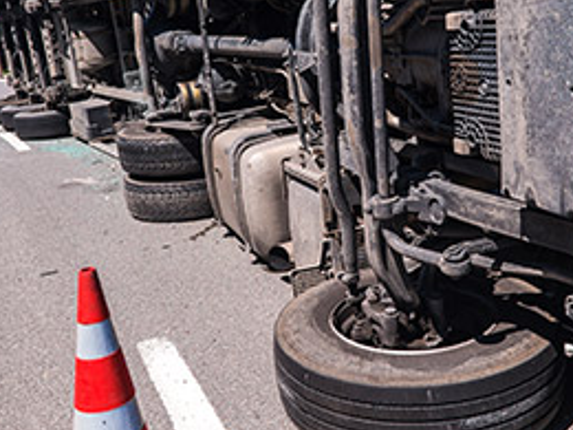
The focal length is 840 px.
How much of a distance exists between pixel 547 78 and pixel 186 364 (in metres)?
2.31

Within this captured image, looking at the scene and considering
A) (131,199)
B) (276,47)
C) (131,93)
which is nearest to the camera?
(276,47)

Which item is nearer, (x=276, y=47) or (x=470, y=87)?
(x=470, y=87)

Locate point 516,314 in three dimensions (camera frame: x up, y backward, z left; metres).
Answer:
(-0.39, -3.20, -0.90)

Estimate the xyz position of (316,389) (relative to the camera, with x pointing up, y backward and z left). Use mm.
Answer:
(-584, -2766, -101)

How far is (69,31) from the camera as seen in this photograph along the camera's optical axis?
33.7ft

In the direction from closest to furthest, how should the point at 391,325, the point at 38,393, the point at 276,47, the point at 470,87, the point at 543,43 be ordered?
the point at 543,43
the point at 470,87
the point at 391,325
the point at 38,393
the point at 276,47

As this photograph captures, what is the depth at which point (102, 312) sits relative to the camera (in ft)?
8.90

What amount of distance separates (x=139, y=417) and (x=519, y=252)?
54.6 inches

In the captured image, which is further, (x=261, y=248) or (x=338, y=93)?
(x=261, y=248)

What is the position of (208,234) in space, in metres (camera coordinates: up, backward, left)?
(-0.15, -6.16, 0.57)

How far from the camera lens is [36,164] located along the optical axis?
9.91m

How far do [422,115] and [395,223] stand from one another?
0.39 meters

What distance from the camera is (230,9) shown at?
6.20 meters

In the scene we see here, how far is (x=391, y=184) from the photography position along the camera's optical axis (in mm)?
2910

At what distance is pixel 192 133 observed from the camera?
641 cm

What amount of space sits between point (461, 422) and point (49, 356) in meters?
2.26

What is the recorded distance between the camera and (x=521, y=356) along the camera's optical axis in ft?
8.83

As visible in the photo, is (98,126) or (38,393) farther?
(98,126)

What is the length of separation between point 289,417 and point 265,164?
207 centimetres

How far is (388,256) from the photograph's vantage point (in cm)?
293

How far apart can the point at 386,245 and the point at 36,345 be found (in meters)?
2.16

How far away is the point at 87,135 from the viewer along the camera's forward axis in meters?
10.8
